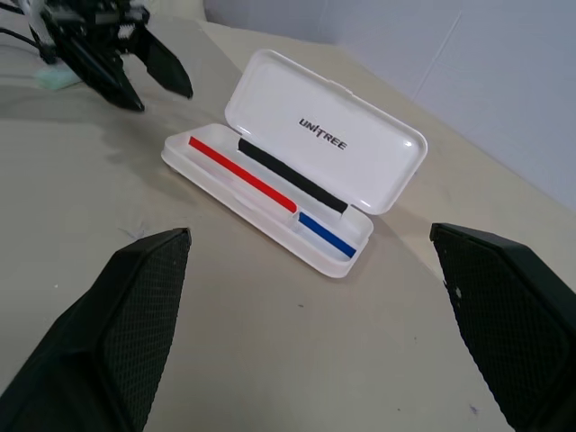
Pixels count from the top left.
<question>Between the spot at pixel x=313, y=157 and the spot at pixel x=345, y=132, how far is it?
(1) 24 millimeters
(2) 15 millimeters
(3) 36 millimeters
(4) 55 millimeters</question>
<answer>3</answer>
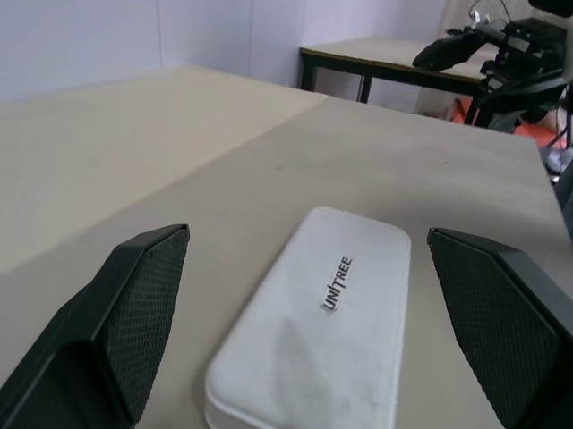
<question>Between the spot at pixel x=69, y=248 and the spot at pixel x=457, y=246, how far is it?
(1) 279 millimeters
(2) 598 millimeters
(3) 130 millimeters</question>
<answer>1</answer>
